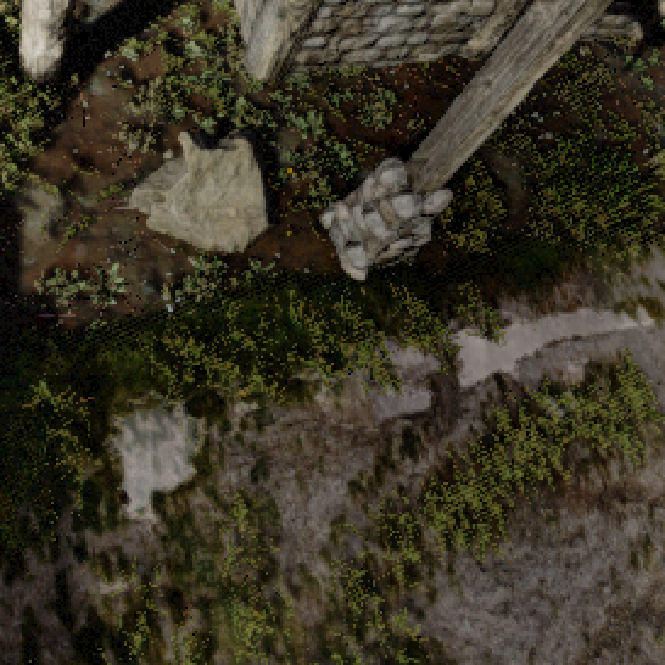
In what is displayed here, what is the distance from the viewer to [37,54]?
7.07m

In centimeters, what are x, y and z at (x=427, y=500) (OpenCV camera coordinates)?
(82, 140, 699)

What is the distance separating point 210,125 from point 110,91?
1093mm

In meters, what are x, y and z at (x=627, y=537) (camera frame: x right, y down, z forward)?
(2.65, 1.78, 7.35)

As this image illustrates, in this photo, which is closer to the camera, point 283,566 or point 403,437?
point 283,566

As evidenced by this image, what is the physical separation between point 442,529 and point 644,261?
3.80 meters

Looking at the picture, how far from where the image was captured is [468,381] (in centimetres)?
739

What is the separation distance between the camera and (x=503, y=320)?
7747 mm

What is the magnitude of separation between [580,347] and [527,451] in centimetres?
126

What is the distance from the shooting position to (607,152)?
8.71 metres

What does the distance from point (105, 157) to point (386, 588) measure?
472 centimetres

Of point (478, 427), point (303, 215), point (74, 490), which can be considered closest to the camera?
point (74, 490)

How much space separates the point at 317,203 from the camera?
782 cm

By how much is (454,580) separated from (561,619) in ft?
3.18

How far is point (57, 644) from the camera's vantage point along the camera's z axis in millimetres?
6060

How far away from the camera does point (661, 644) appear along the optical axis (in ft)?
23.3

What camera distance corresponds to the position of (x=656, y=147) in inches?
359

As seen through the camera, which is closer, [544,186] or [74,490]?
[74,490]

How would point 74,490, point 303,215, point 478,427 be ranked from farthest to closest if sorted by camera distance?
point 303,215, point 478,427, point 74,490

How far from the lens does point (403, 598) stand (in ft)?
22.0

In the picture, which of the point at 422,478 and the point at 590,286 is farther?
the point at 590,286

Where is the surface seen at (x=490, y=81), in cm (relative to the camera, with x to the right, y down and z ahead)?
(115, -183, 544)

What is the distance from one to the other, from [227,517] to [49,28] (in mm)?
4551
